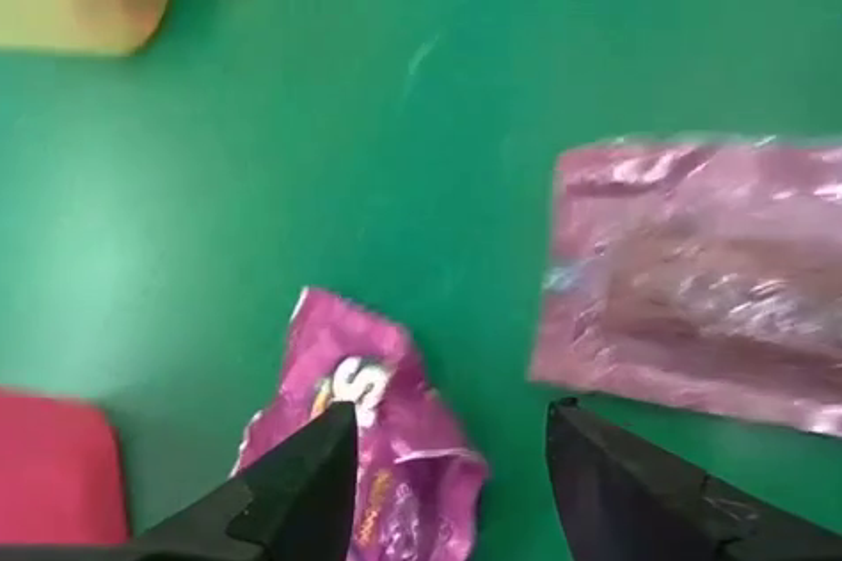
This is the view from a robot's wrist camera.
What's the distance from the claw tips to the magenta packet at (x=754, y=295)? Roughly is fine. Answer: 7 cm
